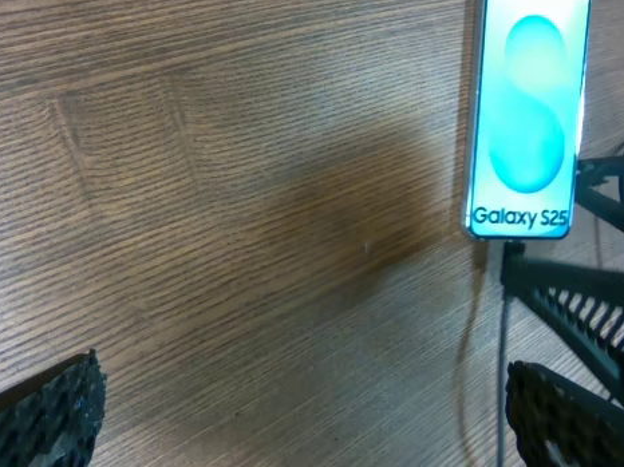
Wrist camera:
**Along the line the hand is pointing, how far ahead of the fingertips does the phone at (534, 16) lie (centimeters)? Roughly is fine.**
19 centimeters

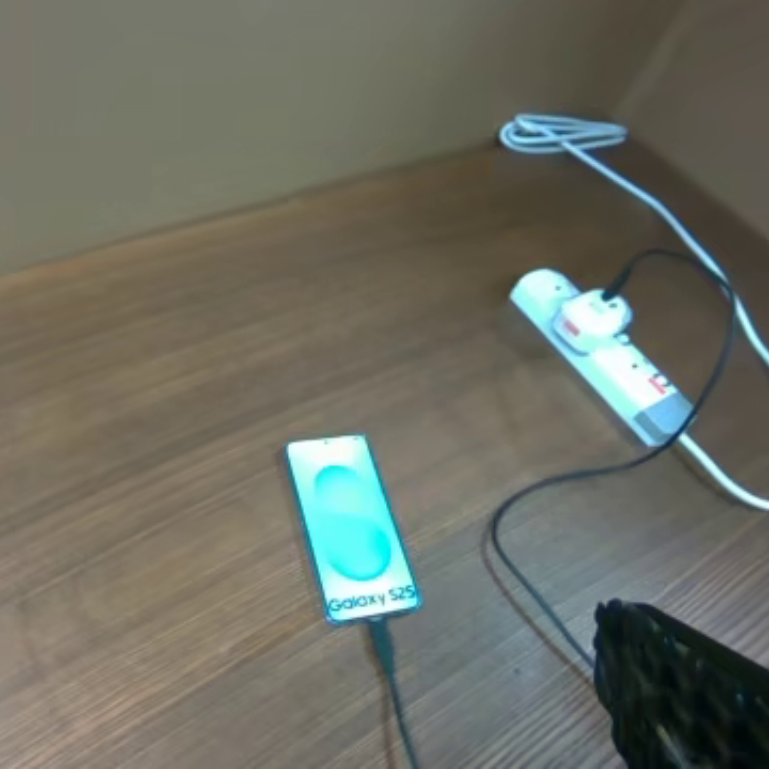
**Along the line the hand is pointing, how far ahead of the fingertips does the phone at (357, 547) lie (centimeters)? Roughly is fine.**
33 centimeters

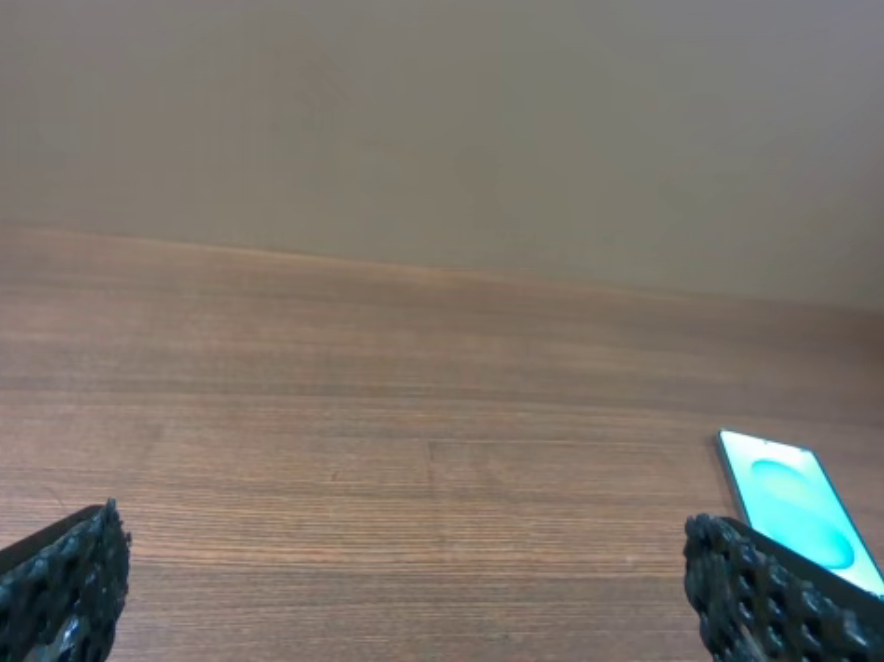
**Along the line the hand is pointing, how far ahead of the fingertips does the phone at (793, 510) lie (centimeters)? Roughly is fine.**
22 centimeters

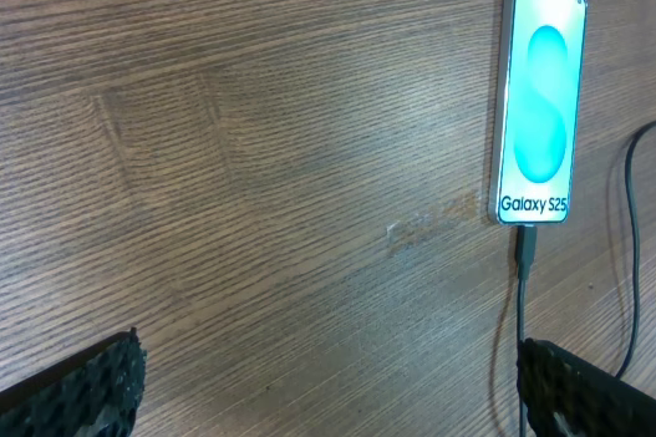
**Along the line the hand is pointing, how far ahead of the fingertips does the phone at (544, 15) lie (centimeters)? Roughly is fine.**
19 centimeters

